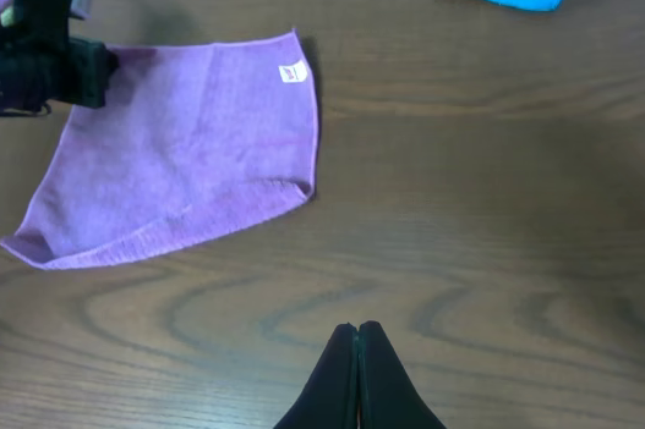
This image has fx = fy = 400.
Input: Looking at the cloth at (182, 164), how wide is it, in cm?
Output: 31.0cm.
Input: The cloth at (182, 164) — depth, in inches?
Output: 17.1in.
